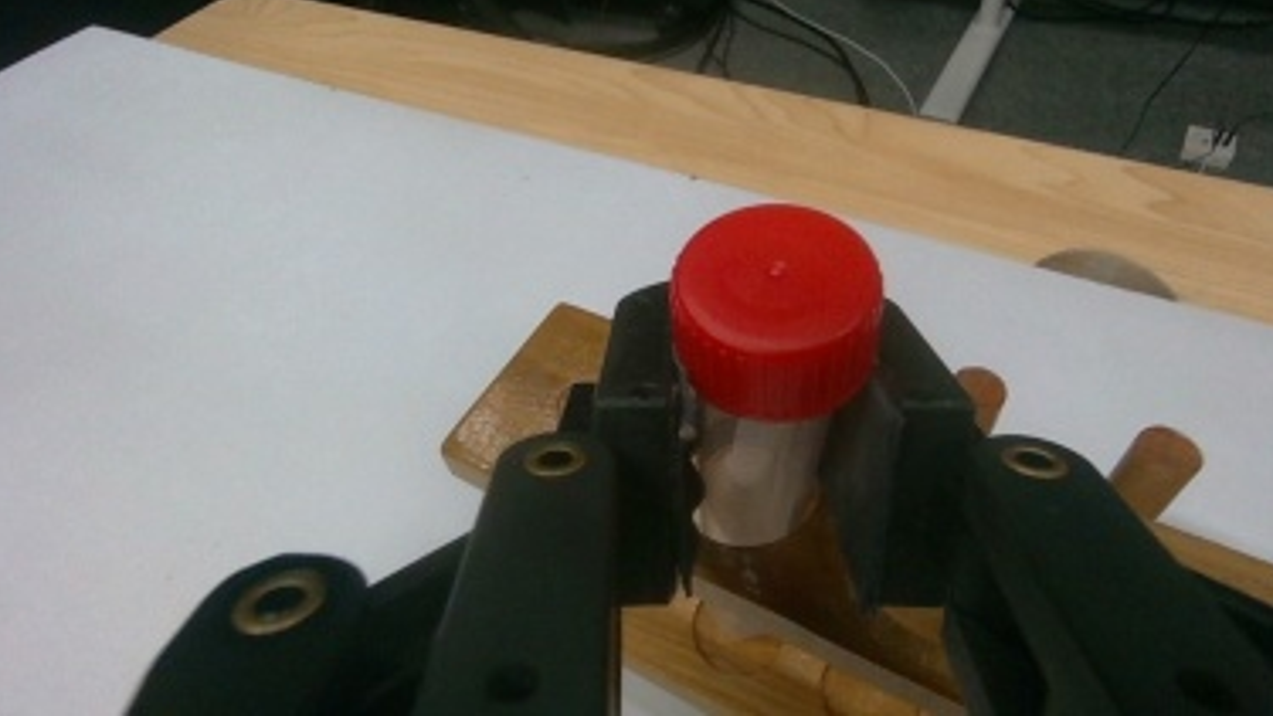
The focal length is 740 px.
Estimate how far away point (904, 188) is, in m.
0.31
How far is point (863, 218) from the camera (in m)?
0.30
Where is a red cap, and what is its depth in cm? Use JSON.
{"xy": [775, 290], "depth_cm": 6.2}
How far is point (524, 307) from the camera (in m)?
0.25
